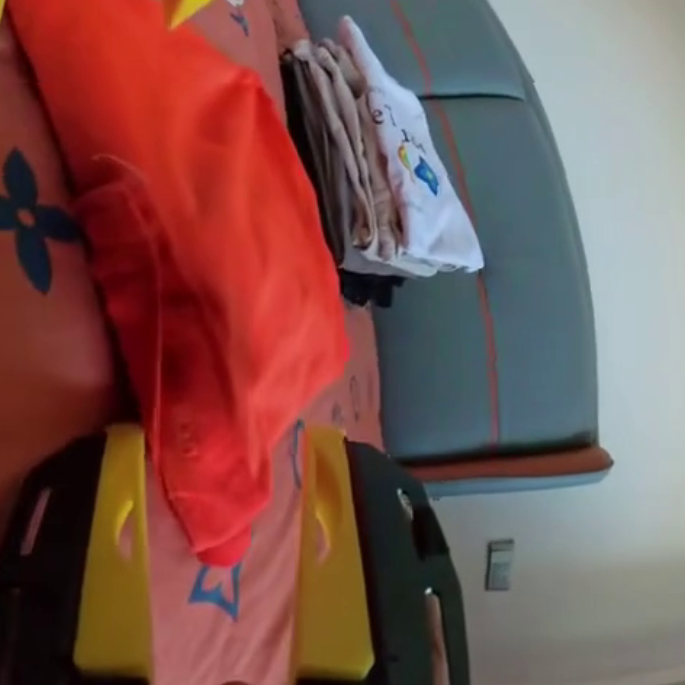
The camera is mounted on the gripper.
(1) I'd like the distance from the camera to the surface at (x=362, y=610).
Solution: The depth is 6.4 centimetres.
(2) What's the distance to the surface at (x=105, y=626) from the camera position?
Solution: That's 4.8 centimetres.
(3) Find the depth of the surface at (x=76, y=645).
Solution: 4.2 centimetres.
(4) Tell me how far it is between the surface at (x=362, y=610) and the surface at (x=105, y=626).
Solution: Just about 4.6 centimetres.
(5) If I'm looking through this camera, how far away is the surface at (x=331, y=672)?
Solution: About 5.3 centimetres.
